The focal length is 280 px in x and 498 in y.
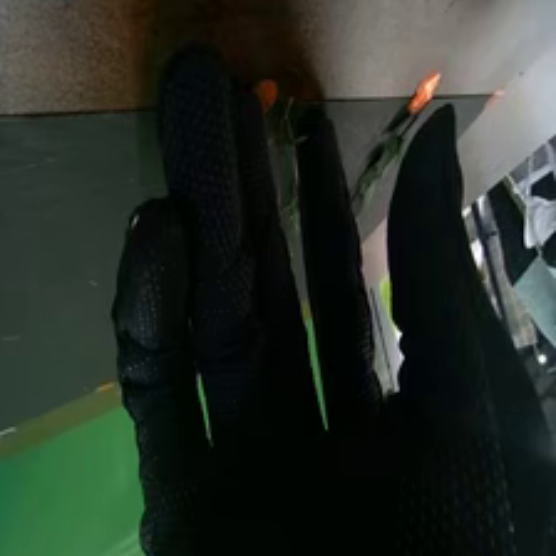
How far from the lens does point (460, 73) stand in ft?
0.606

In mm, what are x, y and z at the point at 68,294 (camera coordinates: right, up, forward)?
(-139, -7, 182)

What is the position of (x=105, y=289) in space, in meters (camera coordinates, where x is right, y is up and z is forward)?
(-0.123, -0.005, 0.196)

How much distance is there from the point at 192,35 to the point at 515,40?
0.679 ft

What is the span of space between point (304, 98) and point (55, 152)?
10.6 cm

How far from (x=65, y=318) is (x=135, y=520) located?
0.344 metres

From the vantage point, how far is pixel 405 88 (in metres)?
0.172

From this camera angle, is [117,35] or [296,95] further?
[296,95]

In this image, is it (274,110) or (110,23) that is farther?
(274,110)

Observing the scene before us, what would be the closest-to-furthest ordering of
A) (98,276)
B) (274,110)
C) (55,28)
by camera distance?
(55,28) → (274,110) → (98,276)

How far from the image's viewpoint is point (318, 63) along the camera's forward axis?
0.426 ft

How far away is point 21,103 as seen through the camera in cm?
9.2

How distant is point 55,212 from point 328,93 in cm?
13.7

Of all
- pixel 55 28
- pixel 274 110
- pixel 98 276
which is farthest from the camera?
pixel 98 276

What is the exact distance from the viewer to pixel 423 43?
0.149m

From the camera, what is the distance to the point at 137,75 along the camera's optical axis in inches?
3.93

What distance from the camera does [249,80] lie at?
12.1cm

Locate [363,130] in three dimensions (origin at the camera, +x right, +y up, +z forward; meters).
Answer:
(0.056, 0.055, 0.188)

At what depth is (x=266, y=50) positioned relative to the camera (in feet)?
0.374

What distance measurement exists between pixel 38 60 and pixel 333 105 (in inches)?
5.00

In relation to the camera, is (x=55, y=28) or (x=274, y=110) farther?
(x=274, y=110)

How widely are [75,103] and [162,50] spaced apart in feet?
0.108

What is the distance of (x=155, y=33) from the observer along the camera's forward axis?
0.093 metres
